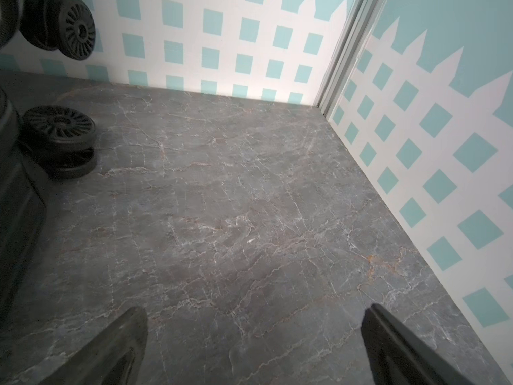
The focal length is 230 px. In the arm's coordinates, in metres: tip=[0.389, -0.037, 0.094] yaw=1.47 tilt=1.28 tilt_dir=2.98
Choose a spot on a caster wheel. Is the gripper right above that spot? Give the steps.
Caster wheel: pixel (59, 129)
Spot straight below the gripper: (230, 374)
Error right in the picture ≈ -0.174 m
Error up in the picture ≈ 0.150 m
Picture right, in the arm's axes = (cos(yaw), sin(yaw)) = (cos(1.47), sin(1.47)) = (0.101, 0.995)
Picture up, in the arm's axes = (-sin(yaw), cos(yaw)) = (-0.995, 0.101)
Move = error right × picture right + error up × picture up = -0.174 × (0.101, 0.995) + 0.150 × (-0.995, 0.101) = (-0.167, -0.158) m
Goal = tip + move = (0.389, -0.037) + (-0.167, -0.158) = (0.222, -0.195) m
Distance to move = √((-0.167)² + (-0.158)²) = 0.230 m
Lined up (within 0.02 m)? 0.230 ≥ 0.02, so no
